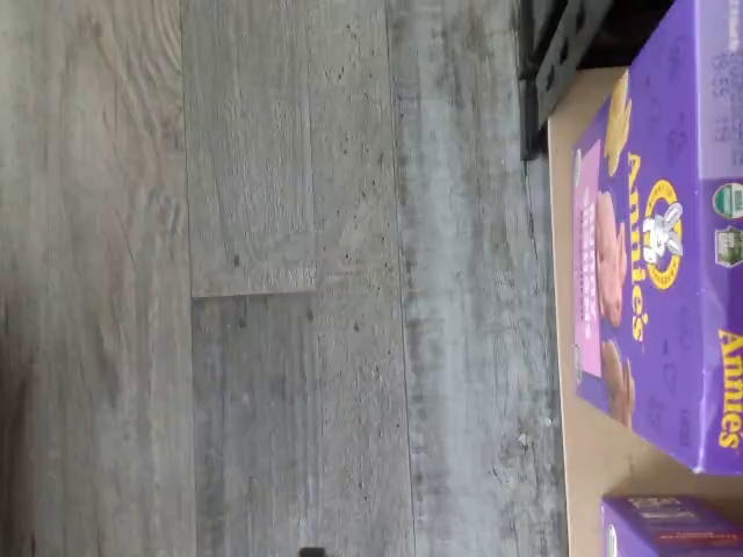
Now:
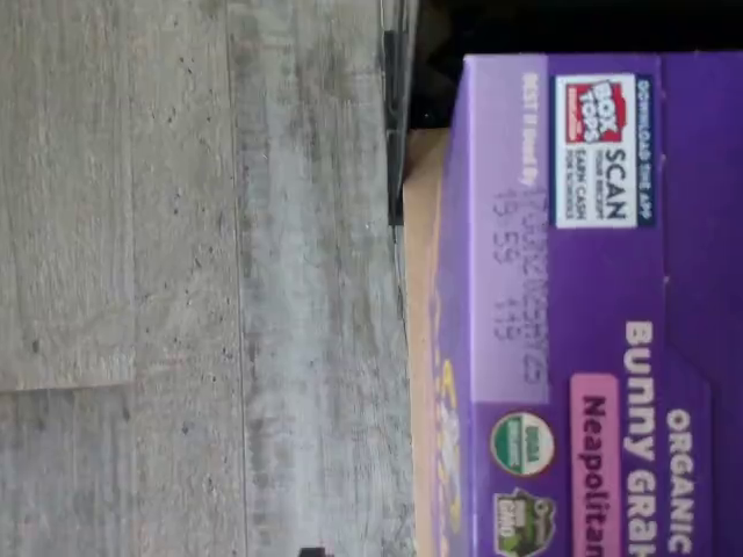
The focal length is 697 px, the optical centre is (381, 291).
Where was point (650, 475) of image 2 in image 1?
out of view
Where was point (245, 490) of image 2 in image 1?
[405, 376]
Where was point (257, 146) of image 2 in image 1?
[410, 97]
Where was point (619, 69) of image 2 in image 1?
out of view
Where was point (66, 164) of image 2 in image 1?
[257, 115]
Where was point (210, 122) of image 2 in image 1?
[372, 78]
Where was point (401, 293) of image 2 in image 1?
[533, 216]
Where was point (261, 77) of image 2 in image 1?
[414, 39]
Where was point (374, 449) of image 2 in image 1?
[510, 345]
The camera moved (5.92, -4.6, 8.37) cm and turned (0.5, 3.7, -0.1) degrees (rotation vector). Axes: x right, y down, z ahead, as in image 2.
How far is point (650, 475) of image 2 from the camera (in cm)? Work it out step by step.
Match in image 1: out of view, so can't triangulate
Depth ≈ 10.8 cm
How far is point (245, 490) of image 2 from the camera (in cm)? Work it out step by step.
Match in image 1: (405, 376)
Lens distortion: small
Corrected for the turn = (405, 376) rotated by (-0.5, -3.7, 0.1) degrees = (360, 382)
Shift in x = 360 − 245 = 115 px
Pixels from centre = 360 − 381 = -21 px
Depth = (focal length × move right − pixels from centre × move ahead) ÷ shift = (697 × 5.92 − (-21) × 8.37) ÷ 115 = (4126.24 − (-175.77)) ÷ 115 = 4302.01 ÷ 115 = 37.4 cm
